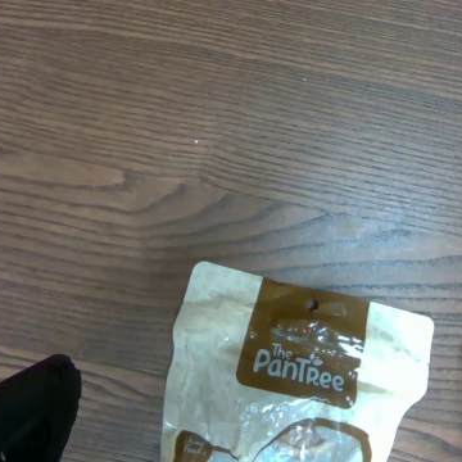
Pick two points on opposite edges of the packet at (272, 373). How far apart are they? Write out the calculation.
Real size ≈ 15.2 cm
Edges: (173, 360), (424, 393)
Size in pixels = √((424 − 173)² + (393 − 360)²) = 253 px
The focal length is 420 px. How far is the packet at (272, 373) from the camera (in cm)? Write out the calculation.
Depth = focal length × real size ÷ size in pixels = 420 × 15.2 ÷ 253 = 25.2 cm
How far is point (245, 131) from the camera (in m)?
0.270
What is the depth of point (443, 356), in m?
0.266
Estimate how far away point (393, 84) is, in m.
0.274
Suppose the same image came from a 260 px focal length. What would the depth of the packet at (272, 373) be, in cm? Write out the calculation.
Depth = focal length × real size ÷ size in pixels = 260 × 15.2 ÷ 253 = 15.6 cm
